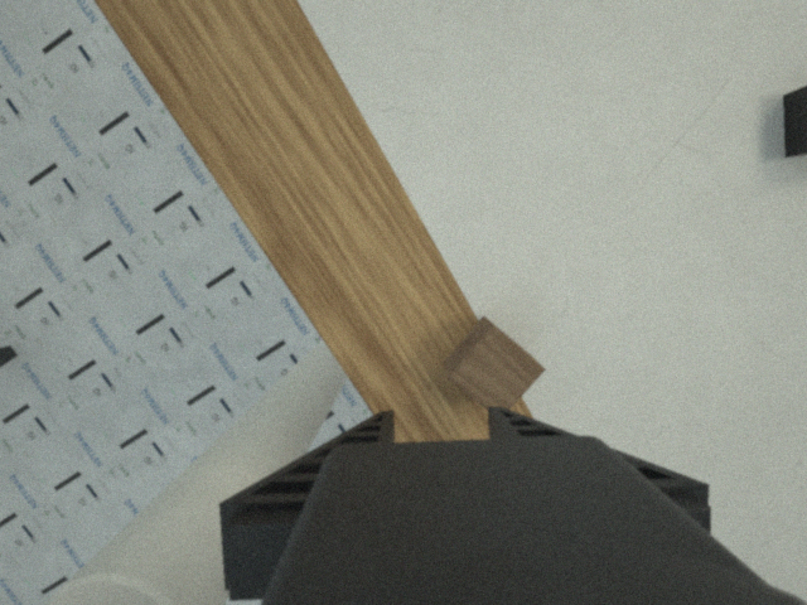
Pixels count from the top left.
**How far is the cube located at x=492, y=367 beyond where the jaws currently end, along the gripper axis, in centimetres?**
5.6 centimetres

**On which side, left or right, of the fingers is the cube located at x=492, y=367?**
right

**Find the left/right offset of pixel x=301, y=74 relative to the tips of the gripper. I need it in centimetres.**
6.8 centimetres left

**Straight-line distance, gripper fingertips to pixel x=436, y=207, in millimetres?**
124 millimetres

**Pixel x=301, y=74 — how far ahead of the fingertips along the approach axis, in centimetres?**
8.4 centimetres

